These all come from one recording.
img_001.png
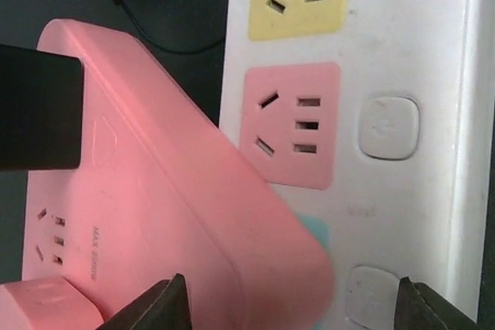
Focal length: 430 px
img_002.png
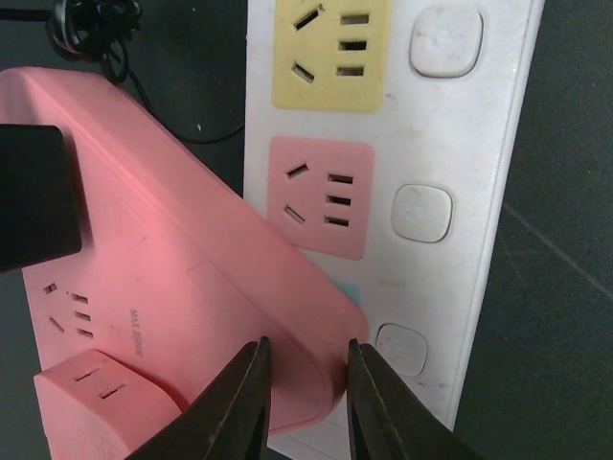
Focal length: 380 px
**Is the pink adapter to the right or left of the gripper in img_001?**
Left

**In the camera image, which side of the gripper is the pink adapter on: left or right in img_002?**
Left

